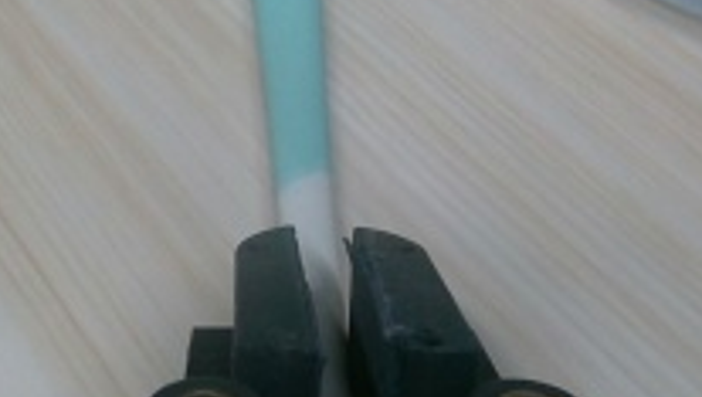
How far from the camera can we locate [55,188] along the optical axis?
0.126m

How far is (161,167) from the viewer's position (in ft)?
0.422

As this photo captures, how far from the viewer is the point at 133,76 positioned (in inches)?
5.42

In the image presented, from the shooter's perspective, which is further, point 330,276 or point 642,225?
point 642,225

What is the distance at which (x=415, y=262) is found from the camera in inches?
3.43

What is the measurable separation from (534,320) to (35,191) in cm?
8.7

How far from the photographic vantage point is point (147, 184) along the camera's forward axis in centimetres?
12.7

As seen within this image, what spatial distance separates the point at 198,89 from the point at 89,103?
21 mm

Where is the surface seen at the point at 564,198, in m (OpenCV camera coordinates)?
(0.035, 0.000, 0.128)

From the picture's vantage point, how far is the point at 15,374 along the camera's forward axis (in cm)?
11.0

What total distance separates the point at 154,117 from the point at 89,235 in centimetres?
2.6

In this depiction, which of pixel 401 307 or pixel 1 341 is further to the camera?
pixel 1 341

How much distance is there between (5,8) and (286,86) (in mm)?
63

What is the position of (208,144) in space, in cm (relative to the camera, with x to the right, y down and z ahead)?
(-2.6, -1.0, 13.1)

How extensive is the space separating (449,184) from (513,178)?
0.036 ft

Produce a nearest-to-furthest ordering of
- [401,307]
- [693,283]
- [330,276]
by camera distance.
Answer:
[401,307]
[330,276]
[693,283]

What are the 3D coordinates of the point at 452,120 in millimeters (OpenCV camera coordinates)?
(18, -14, 135)

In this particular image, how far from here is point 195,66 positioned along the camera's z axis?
0.139 meters

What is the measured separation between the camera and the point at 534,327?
117 millimetres

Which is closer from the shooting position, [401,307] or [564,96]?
[401,307]

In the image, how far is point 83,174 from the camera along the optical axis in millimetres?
127

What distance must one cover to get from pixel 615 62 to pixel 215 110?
2.89 inches

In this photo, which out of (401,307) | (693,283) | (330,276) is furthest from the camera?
(693,283)
